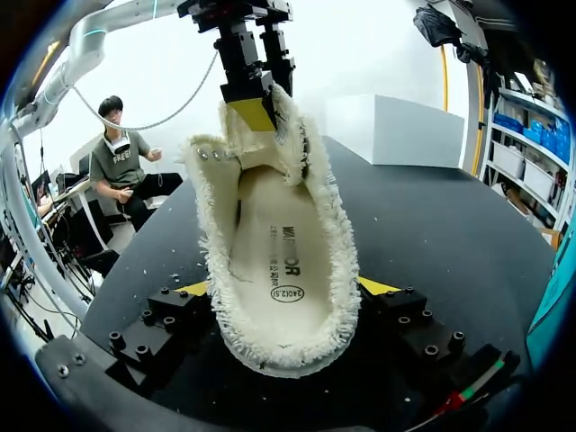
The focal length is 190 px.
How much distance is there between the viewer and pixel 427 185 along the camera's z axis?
0.843 feet

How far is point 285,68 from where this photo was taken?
14.2 centimetres

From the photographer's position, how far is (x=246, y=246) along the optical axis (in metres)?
0.117

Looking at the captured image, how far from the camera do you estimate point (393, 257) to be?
5.52 inches

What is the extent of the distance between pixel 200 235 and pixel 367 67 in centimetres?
168.5

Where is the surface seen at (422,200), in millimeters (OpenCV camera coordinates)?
(185, -19, 217)

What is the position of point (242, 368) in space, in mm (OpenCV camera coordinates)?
(-25, 83, 75)

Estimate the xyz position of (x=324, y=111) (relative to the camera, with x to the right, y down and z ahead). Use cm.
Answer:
(27.4, -81.3, 132.8)

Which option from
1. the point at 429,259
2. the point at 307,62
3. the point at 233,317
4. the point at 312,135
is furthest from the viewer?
the point at 307,62

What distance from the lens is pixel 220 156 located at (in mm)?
130

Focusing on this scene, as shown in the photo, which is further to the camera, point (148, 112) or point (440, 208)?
point (148, 112)

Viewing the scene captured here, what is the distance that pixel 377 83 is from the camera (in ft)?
3.841

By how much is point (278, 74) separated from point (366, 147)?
0.268m

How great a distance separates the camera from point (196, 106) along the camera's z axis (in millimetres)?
1232

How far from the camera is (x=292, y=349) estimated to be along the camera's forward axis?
0.056 m

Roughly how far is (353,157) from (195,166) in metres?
0.365

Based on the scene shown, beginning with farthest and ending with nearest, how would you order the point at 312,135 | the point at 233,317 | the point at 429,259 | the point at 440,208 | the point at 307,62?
1. the point at 307,62
2. the point at 440,208
3. the point at 429,259
4. the point at 312,135
5. the point at 233,317

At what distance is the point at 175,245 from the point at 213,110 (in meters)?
1.481

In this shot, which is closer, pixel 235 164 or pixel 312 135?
pixel 312 135

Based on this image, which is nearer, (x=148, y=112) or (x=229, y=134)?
(x=229, y=134)

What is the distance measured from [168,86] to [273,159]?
1.715 m

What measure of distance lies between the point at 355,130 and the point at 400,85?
4.748 ft

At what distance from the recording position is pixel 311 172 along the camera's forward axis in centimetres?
10.4
